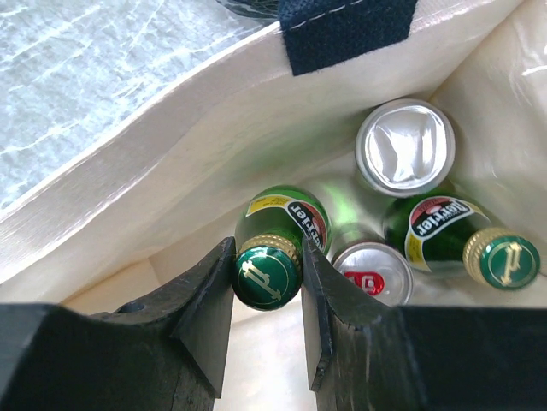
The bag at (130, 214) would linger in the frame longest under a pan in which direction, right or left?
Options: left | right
left
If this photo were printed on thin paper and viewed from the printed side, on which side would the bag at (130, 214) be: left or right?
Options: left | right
left
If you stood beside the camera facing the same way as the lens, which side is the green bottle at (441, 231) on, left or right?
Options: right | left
right
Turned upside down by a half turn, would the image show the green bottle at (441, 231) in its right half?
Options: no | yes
no
